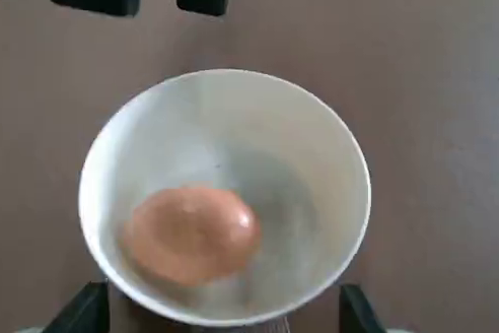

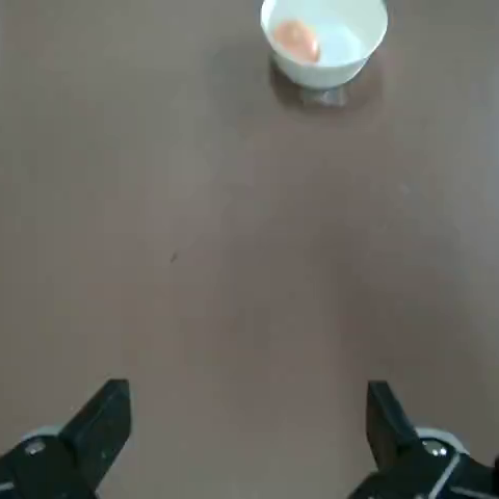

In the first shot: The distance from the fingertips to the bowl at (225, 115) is 0.079 m.
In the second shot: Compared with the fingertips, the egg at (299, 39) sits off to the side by 0.030 m right.
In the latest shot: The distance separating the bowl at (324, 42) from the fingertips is 0.370 m.
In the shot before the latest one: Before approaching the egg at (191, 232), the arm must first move 0.015 m left and 0.020 m up.
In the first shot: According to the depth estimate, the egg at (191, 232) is 0.163 m from the camera.
